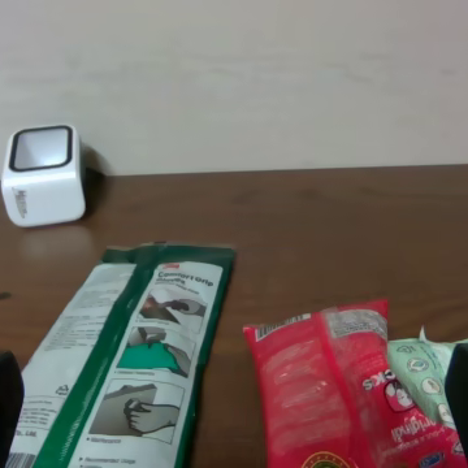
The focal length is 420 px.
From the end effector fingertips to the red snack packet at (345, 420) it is 6.5 inches.
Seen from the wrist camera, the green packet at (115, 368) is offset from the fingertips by 3.0 inches to the left.
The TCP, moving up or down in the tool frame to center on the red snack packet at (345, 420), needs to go 4.6 inches down.
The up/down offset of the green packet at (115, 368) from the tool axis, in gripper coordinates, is 5.2 inches down.
